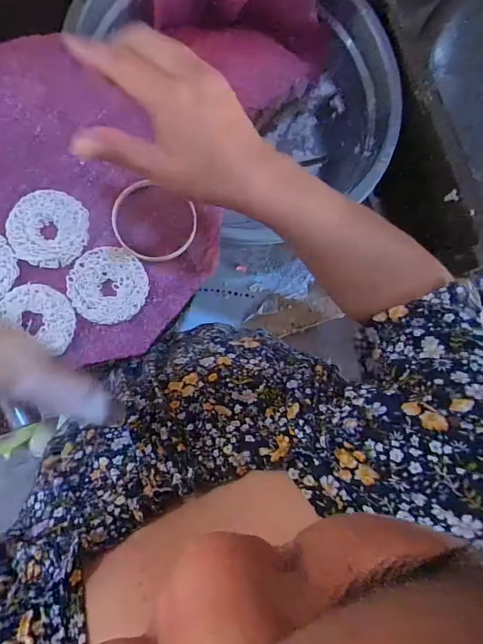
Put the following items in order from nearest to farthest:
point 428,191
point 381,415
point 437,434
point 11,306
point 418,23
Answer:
point 437,434
point 381,415
point 11,306
point 428,191
point 418,23

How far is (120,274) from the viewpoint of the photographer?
0.426m

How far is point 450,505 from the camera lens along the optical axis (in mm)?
202

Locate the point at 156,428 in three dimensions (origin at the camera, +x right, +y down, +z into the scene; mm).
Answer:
(-65, 82, 307)

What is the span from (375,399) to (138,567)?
17.6 cm

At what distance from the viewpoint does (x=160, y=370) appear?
37.2 centimetres

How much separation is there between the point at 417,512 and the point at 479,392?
83mm

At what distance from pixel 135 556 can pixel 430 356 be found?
0.230 metres

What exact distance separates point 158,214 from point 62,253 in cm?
10.9

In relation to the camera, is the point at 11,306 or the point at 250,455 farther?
the point at 11,306

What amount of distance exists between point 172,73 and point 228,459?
23.6cm

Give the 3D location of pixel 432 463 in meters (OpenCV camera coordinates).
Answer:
(0.103, 0.076, 0.216)

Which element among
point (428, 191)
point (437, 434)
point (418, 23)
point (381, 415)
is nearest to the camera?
point (437, 434)

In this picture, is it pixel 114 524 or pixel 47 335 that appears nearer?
pixel 114 524

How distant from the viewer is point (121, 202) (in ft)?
1.411

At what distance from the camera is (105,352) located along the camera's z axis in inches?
16.40

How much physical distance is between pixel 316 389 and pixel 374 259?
0.155 metres

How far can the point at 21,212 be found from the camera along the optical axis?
0.418 meters

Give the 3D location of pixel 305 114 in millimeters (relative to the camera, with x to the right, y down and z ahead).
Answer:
(108, -349, 670)

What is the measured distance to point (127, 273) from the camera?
0.426 meters

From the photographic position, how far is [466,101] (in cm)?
86.7

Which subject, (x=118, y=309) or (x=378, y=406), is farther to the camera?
(x=118, y=309)

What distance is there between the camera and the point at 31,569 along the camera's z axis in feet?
0.802
